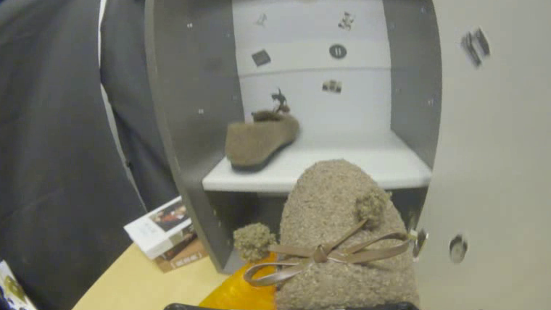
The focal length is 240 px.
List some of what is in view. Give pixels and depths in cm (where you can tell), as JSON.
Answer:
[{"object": "fuzzy tan shoe", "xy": [334, 215]}, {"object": "white shelf", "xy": [388, 164], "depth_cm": 33.1}, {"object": "light wooden tabletop", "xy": [135, 298], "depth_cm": 40.9}, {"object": "grey shoe cabinet", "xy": [192, 80], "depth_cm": 32.6}]

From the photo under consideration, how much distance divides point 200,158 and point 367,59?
412 millimetres

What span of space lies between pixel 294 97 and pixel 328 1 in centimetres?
28.0

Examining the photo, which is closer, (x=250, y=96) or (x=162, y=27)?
(x=162, y=27)

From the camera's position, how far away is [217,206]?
0.393m

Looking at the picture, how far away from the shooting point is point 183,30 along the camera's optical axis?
11.11 inches

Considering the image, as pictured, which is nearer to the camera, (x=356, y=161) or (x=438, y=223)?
(x=438, y=223)

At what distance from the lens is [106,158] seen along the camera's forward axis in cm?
88.2

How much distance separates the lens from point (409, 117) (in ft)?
1.207

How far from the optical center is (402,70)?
0.376 meters

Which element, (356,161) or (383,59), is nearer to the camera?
(356,161)

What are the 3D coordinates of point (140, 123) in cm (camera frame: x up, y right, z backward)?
(16.0, -58.7, -90.6)

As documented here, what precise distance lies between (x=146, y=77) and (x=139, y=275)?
82.2cm

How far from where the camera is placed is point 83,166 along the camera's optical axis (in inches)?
29.77

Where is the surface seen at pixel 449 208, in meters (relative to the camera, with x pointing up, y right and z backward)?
(-0.068, 0.194, -0.207)

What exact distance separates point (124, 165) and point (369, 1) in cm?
121.0

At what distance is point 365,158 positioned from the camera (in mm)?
365

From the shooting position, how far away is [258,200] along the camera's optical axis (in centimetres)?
62.2
